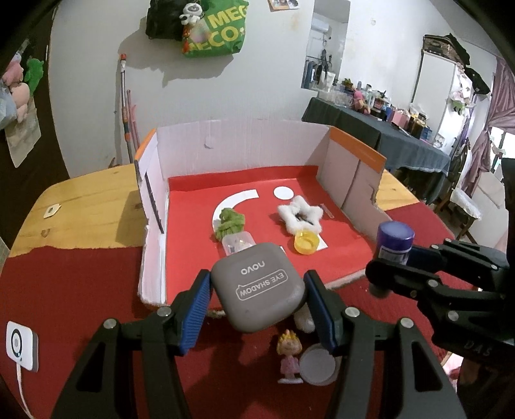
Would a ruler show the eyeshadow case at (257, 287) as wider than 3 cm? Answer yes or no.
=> yes
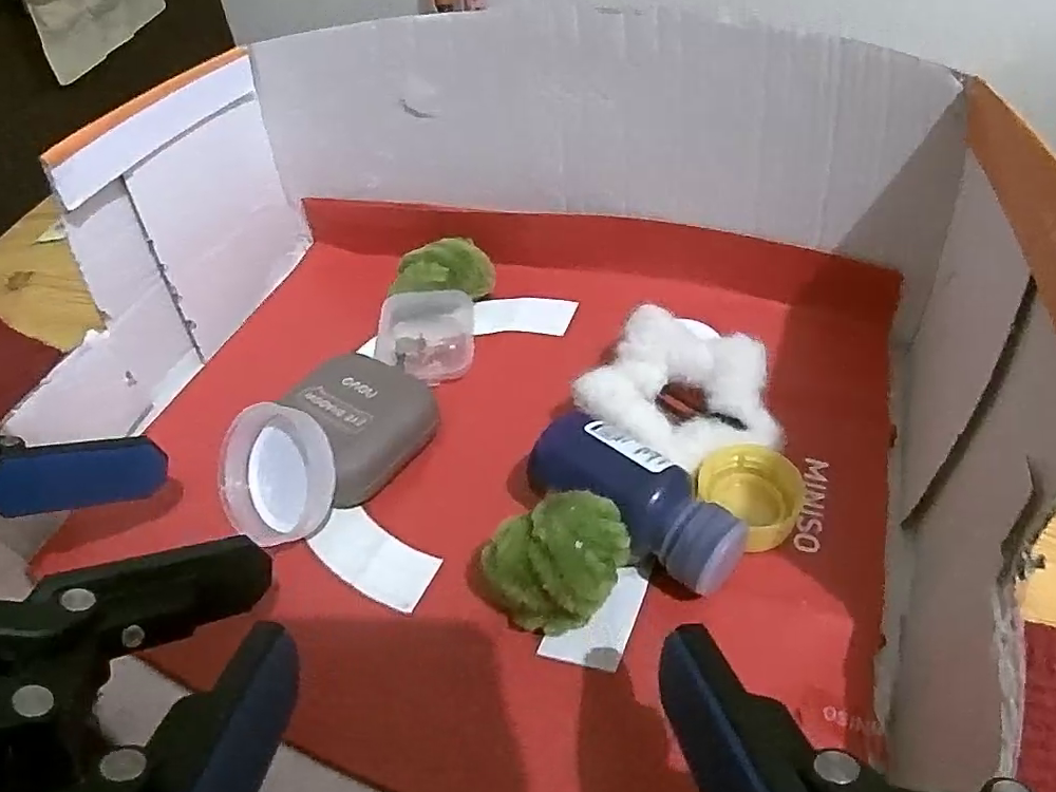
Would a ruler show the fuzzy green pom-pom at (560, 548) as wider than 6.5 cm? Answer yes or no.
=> no
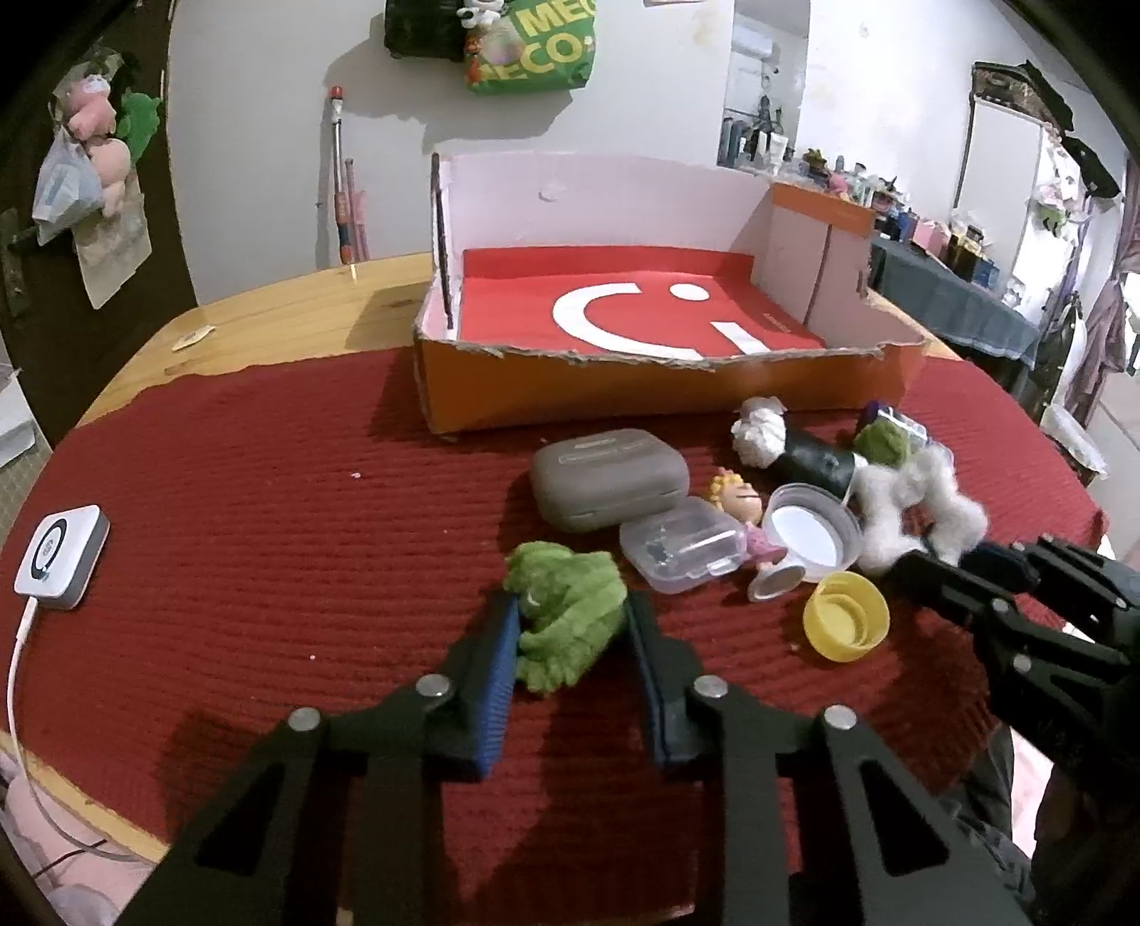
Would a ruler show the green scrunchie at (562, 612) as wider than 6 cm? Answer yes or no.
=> no
